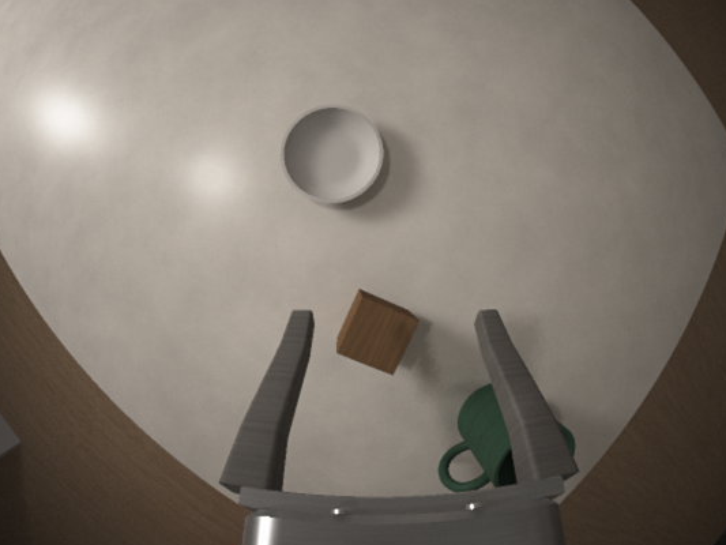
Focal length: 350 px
estimated depth of the bowl at [331, 154]:
0.294 meters
range to the cube at [376, 333]:
0.263 meters
estimated 3D distance, the cube at [376, 333] to pixel [447, 195]:
0.139 meters
